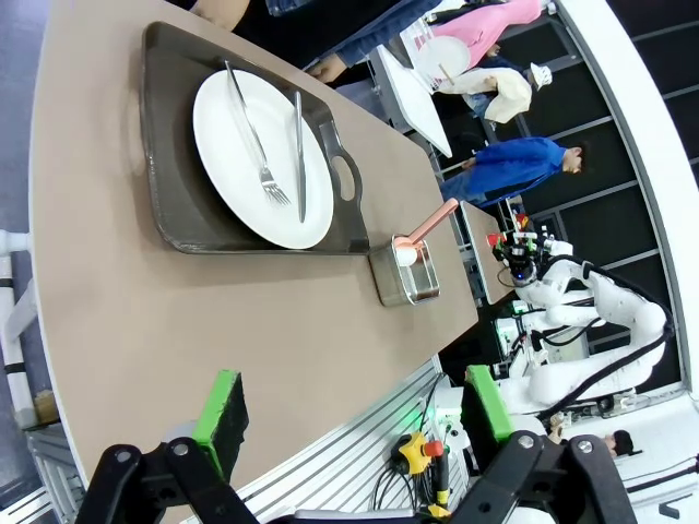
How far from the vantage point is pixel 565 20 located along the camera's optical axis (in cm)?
377.2

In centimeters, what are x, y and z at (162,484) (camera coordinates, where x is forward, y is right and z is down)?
(9.4, -5.4, 6.3)

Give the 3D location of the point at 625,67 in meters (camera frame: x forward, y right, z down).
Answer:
(3.430, 3.258, -2.368)

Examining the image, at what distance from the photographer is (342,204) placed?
0.648m

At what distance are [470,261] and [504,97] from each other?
1596mm

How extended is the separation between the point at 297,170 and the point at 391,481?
26.91 inches

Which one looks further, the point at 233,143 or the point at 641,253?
the point at 641,253

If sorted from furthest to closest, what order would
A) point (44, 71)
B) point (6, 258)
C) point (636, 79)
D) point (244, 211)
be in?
point (636, 79)
point (6, 258)
point (244, 211)
point (44, 71)

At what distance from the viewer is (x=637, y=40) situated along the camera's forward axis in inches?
129.11

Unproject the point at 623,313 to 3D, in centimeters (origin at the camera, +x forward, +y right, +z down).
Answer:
(91.2, 75.9, 12.7)

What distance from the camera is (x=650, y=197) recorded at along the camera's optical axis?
3531 mm

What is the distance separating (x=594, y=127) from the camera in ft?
12.696

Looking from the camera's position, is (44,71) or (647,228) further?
(647,228)

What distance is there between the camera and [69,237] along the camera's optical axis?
10.20 inches

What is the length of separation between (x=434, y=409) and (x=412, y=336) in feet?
1.417

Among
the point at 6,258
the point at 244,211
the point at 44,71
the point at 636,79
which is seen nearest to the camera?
the point at 44,71

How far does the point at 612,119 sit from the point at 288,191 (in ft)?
15.785

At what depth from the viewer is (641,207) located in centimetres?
367.4

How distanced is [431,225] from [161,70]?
51.6cm

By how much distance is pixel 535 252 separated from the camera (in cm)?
107.8

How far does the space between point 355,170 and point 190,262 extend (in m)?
0.383

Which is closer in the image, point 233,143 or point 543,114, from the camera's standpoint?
point 233,143

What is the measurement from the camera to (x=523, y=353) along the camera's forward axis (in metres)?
2.363
